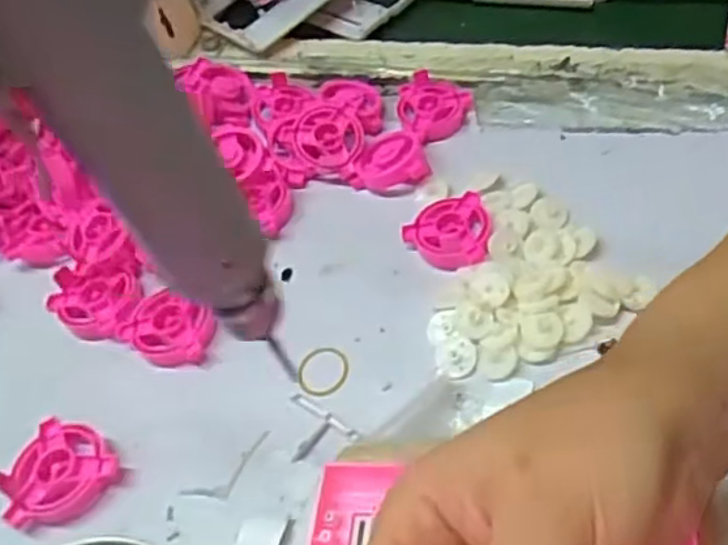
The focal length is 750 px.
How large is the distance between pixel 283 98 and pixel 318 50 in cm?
6.4

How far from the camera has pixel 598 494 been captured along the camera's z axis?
19.5 cm

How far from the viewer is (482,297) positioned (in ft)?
1.41

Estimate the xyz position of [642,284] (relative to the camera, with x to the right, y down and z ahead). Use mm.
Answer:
(160, 8, 420)

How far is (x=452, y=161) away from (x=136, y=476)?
271mm

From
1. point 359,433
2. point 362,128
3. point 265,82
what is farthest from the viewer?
point 265,82

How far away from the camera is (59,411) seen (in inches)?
18.60

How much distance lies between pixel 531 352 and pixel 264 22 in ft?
1.22

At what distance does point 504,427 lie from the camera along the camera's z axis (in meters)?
0.22

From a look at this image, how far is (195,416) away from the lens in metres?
0.45

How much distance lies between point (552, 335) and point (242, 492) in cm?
18.1

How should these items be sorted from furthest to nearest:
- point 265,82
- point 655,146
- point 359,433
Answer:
point 265,82 → point 655,146 → point 359,433

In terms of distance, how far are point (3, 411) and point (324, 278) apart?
7.82 inches

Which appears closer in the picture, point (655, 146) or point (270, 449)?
point (270, 449)

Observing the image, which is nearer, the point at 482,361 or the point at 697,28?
the point at 482,361

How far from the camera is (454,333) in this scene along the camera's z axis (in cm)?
42.6

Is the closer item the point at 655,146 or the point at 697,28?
the point at 655,146

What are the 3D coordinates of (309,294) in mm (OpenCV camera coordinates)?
(-32, 12, 482)

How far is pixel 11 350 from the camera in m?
0.51

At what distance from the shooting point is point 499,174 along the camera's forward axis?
50.5cm

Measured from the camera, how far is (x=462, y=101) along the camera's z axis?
1.779 ft

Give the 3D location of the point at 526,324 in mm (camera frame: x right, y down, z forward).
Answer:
(91, 29, 419)

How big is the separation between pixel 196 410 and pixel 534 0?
15.94 inches
